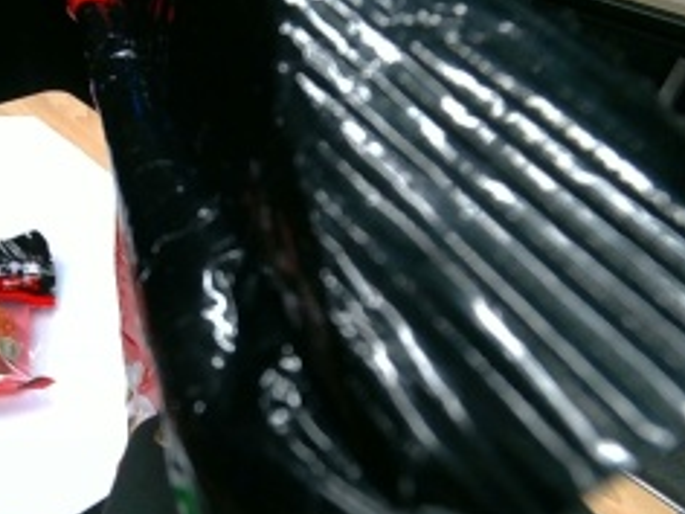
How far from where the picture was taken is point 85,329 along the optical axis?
0.41 metres

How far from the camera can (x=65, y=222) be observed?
0.50m

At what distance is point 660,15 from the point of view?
94.7cm

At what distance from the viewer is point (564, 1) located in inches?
39.02

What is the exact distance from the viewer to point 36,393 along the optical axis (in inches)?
14.28

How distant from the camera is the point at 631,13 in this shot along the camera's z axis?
0.95m

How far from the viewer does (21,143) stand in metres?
0.57

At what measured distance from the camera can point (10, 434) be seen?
13.27 inches

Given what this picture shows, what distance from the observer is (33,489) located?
0.32m

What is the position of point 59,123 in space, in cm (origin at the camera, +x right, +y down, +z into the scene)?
(-29.3, -14.0, 62.3)
